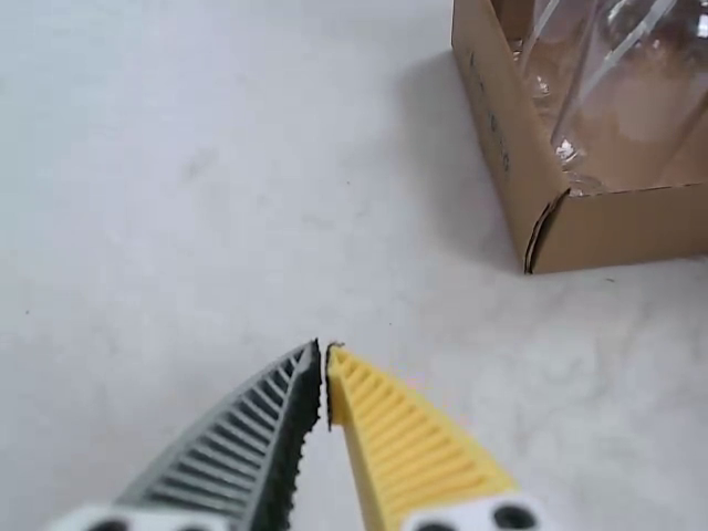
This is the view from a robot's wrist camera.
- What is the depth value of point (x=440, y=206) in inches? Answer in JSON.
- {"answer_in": 8.8}
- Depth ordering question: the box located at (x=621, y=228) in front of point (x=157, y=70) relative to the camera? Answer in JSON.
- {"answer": true}
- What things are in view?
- gripper fingers, cardboard box, clear plastic items, pale surface
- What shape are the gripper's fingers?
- tapered, roughly triangular
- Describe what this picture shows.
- A gripper with one dark grey and one yellow ribbed finger is over a pale surface, with an open cardboard box holding clear plastic items at the upper right.
